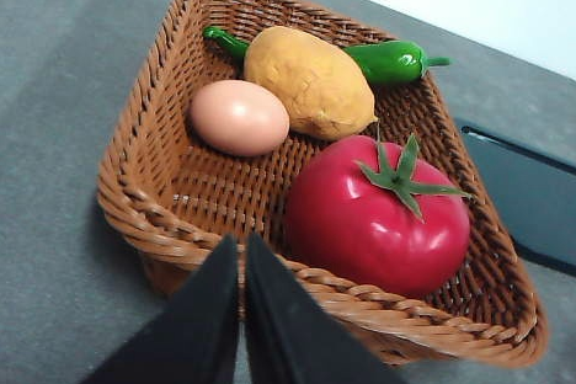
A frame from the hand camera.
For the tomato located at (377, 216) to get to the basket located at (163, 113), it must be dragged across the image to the left.
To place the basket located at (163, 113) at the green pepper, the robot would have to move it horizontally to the right in the image.
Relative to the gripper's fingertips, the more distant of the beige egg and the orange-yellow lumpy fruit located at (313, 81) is the orange-yellow lumpy fruit.
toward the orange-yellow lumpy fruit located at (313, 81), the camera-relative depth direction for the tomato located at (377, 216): farther
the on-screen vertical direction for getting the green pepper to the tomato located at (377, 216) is down
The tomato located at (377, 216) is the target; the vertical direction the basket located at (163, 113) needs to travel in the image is down.
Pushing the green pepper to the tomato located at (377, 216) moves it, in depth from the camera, closer
